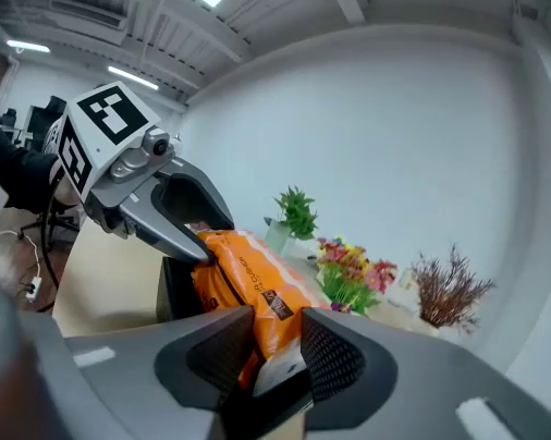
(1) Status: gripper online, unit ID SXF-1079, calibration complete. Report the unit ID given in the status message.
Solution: SXF-1079
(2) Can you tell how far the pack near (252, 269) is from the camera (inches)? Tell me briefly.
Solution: Around 5.1 inches.
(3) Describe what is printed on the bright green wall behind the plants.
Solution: The wall behind the plants is plain white, not bright green, and has no visible print.
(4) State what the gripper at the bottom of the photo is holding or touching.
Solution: Its jaws are around the lower end of an orange plastic package.
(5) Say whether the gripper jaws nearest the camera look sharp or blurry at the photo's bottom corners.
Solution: Blurry
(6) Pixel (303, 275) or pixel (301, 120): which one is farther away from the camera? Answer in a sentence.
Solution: Pixel (301, 120) is further away.
